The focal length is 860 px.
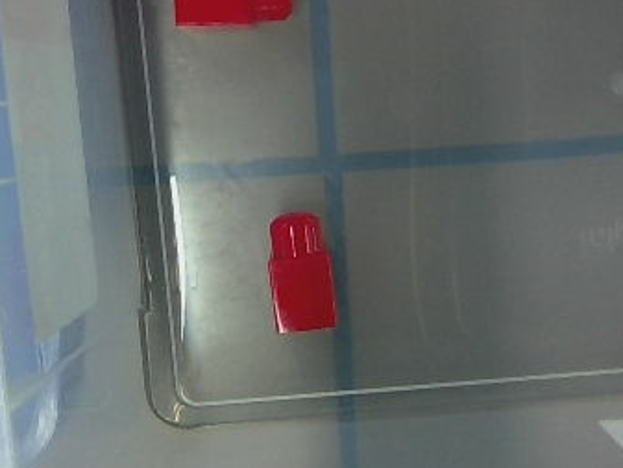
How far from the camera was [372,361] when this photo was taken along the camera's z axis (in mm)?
465

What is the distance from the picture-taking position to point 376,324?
462 mm

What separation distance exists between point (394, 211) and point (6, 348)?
0.225m

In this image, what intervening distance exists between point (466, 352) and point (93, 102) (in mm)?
234

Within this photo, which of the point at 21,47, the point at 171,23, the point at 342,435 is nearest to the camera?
the point at 21,47

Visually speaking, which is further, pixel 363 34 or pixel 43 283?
pixel 363 34

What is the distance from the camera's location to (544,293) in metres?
0.463

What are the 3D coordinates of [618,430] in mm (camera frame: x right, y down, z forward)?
(164, 105, 474)

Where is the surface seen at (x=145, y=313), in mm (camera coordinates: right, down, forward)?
(-89, 42, 455)

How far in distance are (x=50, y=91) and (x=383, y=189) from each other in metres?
0.185

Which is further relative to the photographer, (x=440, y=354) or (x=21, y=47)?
(x=440, y=354)

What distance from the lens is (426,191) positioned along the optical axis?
0.453 meters

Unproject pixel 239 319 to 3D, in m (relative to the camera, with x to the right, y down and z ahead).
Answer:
(-0.039, 0.045, 0.459)

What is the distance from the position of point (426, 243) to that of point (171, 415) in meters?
0.165

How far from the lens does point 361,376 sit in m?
0.466

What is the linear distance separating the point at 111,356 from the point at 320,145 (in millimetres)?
150

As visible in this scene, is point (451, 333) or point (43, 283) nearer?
point (43, 283)

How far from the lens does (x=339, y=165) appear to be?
0.450m

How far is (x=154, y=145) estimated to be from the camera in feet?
1.457

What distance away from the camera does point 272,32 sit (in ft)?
1.437

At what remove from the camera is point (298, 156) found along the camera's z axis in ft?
1.470

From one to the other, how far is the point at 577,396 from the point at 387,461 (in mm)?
108

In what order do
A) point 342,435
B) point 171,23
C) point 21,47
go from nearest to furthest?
point 21,47 < point 171,23 < point 342,435
